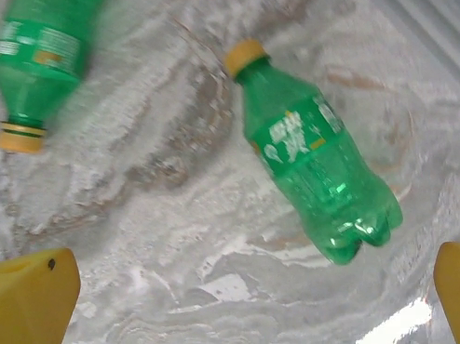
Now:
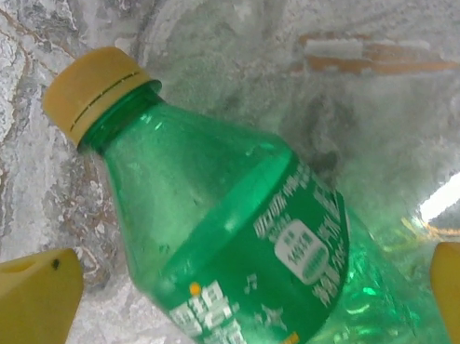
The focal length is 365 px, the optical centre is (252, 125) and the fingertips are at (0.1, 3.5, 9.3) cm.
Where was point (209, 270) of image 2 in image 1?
[294, 107]
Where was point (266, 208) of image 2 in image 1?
[316, 96]
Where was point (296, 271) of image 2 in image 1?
[326, 118]
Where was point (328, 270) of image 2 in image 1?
[337, 125]
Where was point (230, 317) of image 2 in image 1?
[299, 127]
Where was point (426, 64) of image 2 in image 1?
[377, 87]
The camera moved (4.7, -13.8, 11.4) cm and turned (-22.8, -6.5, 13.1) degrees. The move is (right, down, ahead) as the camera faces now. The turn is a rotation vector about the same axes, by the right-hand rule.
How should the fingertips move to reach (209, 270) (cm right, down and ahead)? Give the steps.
Same point in image 1: (294, 107)
Lens distortion: small
Corrected for the turn = (294, 107) rotated by (22.8, 6.5, -13.1) degrees = (320, -67)
Shift in y = -67 - 270 = -337 px
Pixels from centre = -67 - 125 = -192 px
Depth = (focal length * move down - pixels from centre * move ahead) / shift = (365 * (-13.8) - (-192) * 11.4) / (-337) = (-5037 - (-2188.8)) / (-337) = -2848.2 / (-337) = 8.5 cm
Right of the camera = (x - centre x) * depth / focal length = (209 - 252) * 8.5 / 365 = -1.0 cm
Down from the camera = (y - centre y) * depth / focal length = (270 - 125) * 8.5 / 365 = 3.4 cm
From the fingertips = (right, down, depth) - fingertips = (-1.0, 3.4, 8.5) - (0.1, 3.5, 9.3) = (-1.1, -0.1, -0.8) cm
Between the fingers? yes
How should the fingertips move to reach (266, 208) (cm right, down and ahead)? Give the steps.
Same point in image 1: (316, 96)
Lens distortion: small
Corrected for the turn = (316, 96) rotated by (22.8, 6.5, -13.1) degrees = (343, -88)
Shift in y = -88 - 208 = -296 px
Pixels from centre = -88 - 125 = -213 px
Depth = (focal length * move down - pixels from centre * move ahead) / shift = (365 * (-13.8) - (-213) * 11.4) / (-296) = (-5037 - (-2428.2)) / (-296) = -2608.8 / (-296) = 8.8 cm
Right of the camera = (x - centre x) * depth / focal length = (266 - 252) * 8.8 / 365 = 0.3 cm
Down from the camera = (y - centre y) * depth / focal length = (208 - 125) * 8.8 / 365 = 2.0 cm
From the fingertips = (right, down, depth) - fingertips = (0.3, 2.0, 8.8) - (0.1, 3.5, 9.3) = (0.2, -1.5, -0.5) cm
Between the fingers? maybe
